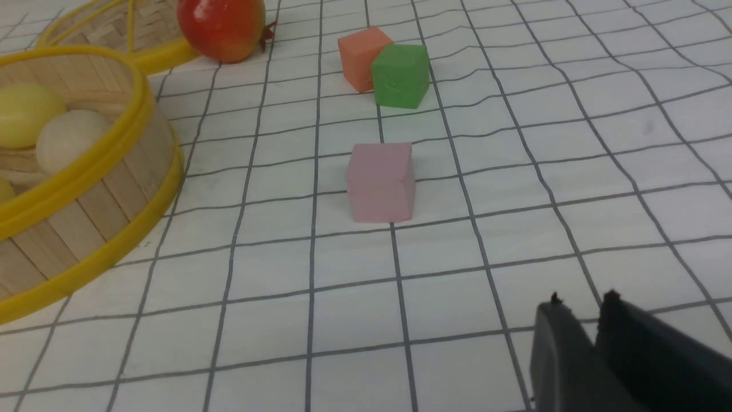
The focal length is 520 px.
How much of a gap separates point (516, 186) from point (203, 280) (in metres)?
0.20

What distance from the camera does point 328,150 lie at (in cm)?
38.3

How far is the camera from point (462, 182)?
1.107 ft

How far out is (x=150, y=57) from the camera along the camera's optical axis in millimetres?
502

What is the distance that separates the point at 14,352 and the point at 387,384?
20.9 centimetres

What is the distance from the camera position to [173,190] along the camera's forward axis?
0.36 meters

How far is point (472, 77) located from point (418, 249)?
7.52 inches

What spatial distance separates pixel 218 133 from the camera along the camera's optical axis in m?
0.42

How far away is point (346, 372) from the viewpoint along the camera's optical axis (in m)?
0.25

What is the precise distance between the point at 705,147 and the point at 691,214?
0.207 feet

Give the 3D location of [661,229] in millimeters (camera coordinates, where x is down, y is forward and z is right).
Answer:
(8, 287, 156)

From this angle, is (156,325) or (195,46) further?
(195,46)

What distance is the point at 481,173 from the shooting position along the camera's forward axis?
34.1cm

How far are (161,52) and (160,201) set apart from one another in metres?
0.22

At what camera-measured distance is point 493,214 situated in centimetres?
31.3

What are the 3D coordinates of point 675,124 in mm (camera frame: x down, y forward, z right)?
(-60, 346, 198)

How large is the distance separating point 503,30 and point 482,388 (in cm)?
35.4

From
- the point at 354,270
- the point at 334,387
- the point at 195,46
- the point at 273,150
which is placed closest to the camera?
the point at 334,387

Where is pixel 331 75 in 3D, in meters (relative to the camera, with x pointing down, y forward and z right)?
(-0.124, 0.462, -0.041)

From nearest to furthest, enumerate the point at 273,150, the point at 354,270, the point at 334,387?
the point at 334,387 → the point at 354,270 → the point at 273,150

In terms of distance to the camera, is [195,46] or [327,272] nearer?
[327,272]

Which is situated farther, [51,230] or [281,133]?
[281,133]

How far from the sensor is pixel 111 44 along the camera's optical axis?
515 millimetres
